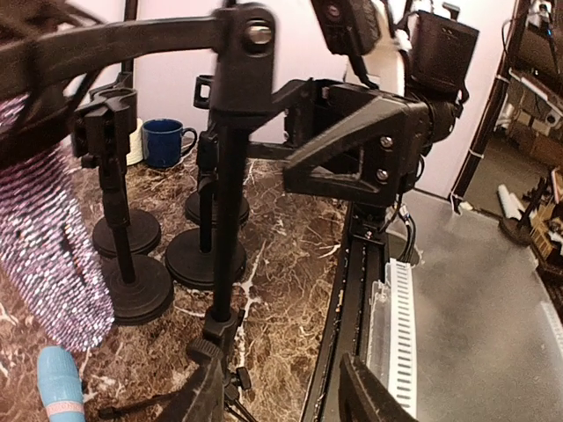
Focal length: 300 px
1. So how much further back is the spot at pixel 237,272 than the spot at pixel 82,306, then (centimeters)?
29.1
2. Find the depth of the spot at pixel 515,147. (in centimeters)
417.2
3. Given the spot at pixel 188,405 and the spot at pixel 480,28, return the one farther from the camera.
spot at pixel 480,28
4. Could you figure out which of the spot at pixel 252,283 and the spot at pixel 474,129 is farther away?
spot at pixel 474,129
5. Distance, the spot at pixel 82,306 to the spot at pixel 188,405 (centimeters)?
6.9
